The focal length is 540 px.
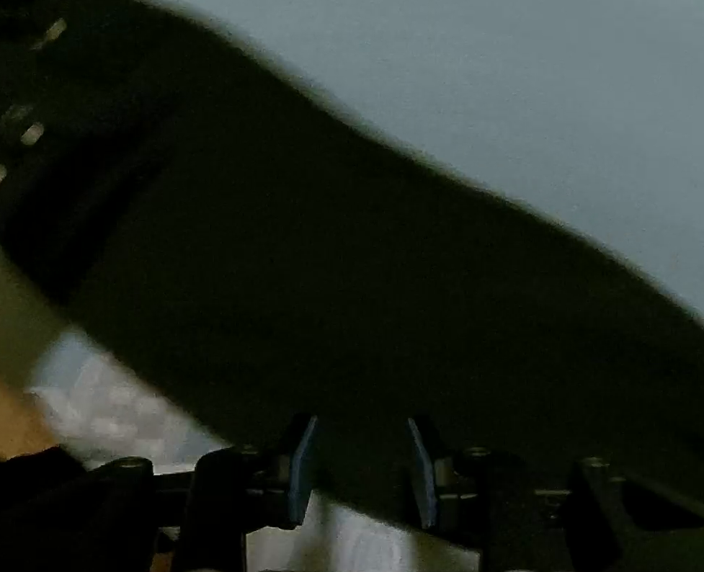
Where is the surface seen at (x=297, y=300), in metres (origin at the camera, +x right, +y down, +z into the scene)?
(-0.021, 0.006, 0.204)

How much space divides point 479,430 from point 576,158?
11.6 cm

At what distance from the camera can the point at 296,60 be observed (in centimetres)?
25.3

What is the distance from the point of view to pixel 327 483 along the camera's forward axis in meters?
0.183

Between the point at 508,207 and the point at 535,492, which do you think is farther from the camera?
the point at 508,207

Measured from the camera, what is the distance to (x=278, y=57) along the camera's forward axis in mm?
257

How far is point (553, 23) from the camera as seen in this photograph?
223 mm

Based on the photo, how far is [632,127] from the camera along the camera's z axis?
7.84 inches

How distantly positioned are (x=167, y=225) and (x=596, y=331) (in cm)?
19.0

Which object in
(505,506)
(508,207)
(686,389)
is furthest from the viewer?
(508,207)

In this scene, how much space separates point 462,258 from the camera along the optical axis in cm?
20.3

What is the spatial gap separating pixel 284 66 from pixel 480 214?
0.418ft

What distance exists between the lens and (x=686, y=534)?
61mm

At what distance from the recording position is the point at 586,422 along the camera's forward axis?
17.0 centimetres

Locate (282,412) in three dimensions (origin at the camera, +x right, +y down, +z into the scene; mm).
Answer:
(-26, 46, 193)

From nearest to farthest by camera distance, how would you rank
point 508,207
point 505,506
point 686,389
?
point 505,506, point 686,389, point 508,207

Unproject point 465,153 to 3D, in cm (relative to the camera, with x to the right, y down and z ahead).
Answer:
(4.7, -5.5, 21.5)

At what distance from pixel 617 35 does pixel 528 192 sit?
0.100 meters

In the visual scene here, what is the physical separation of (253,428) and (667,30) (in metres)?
0.261

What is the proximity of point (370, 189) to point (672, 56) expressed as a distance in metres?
0.159

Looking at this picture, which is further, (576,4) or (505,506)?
(576,4)

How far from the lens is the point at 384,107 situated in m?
0.232

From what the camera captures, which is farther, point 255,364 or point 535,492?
point 255,364
